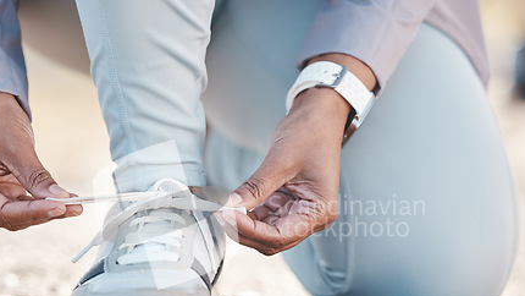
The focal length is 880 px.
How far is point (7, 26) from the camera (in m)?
0.665
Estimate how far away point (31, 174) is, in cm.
58.4
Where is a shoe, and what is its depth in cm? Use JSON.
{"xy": [150, 278], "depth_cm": 54.8}
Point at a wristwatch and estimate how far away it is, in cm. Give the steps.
Position in the image: (340, 86)
Opposite edges: (302, 71), (370, 108)
Apparent size = √((370 − 302)² + (108 − 71)²) = 77 px
Actual size ≈ 5.6 cm
Distance = focal length × actual size ÷ apparent size = 880 × 5.6 ÷ 77 = 64.0 cm
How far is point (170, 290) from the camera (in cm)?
54.1
